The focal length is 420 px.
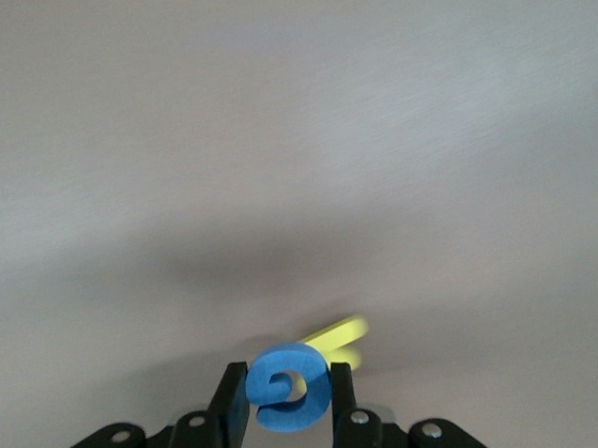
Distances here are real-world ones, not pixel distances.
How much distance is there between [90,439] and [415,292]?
0.131 metres

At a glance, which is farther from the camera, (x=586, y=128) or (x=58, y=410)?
(x=58, y=410)

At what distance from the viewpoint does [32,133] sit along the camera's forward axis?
0.601 ft

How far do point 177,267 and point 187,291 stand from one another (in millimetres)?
11

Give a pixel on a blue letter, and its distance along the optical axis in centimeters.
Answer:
[290,386], 14.3 centimeters

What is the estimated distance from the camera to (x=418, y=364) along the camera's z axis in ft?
0.600

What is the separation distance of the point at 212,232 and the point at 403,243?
0.084m

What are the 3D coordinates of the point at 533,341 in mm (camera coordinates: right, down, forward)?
(106, 53, 180)

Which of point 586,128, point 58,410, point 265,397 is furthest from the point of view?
point 58,410

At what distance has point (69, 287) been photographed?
188 mm

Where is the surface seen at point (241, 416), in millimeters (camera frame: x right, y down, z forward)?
(-20, 67, 143)

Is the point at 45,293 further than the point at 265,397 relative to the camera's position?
Yes

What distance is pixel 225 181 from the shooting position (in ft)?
0.592

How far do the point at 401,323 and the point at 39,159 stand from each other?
175 mm

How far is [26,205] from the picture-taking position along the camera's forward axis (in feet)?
0.610

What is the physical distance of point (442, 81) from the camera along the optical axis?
0.173m

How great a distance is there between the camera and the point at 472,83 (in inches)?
6.80

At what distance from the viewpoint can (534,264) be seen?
178 mm
